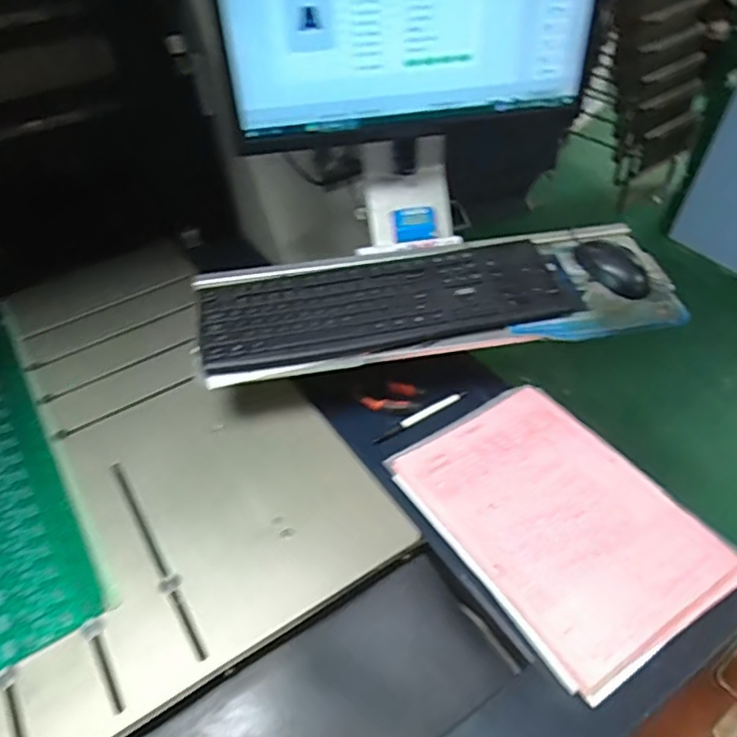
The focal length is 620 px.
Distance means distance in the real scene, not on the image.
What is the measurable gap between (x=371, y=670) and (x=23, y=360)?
2.118 feet

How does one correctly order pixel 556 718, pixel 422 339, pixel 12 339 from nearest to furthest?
pixel 556 718
pixel 422 339
pixel 12 339

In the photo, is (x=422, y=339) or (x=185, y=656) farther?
(x=422, y=339)

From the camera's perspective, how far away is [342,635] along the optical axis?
604 mm

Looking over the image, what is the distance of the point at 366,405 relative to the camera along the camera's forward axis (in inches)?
31.38

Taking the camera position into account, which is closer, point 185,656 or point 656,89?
point 185,656

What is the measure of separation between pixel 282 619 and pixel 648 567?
0.36m

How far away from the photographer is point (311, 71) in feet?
2.33

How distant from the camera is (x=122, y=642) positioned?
23.07 inches

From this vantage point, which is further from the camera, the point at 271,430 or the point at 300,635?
the point at 271,430

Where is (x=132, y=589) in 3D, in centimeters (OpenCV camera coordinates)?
(-23.6, 22.1, 62.2)

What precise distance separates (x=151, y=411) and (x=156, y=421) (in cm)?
2.0

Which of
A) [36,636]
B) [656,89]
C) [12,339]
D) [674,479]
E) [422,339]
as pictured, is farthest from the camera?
[656,89]

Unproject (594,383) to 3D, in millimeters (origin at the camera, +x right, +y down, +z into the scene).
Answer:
(716, 48, 1963)

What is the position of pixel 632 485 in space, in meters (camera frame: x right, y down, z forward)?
(0.285, 0.127, 0.671)

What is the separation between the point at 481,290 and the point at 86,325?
59.3 centimetres

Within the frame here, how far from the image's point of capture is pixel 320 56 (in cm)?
70.2

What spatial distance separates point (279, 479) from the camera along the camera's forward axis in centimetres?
72.2

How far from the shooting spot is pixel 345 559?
644mm

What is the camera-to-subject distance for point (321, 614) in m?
0.61

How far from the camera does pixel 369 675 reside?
58.9 cm

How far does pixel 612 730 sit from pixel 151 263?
3.039 feet

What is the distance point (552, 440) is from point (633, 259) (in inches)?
10.55
